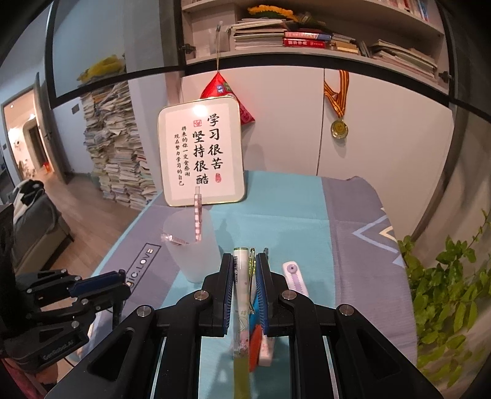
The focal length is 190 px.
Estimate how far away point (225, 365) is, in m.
0.17
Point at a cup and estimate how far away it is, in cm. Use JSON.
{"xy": [192, 245], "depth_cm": 22.1}
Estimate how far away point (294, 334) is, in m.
0.06
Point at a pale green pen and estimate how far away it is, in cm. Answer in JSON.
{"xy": [241, 295], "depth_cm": 10.7}
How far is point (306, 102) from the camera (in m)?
0.51
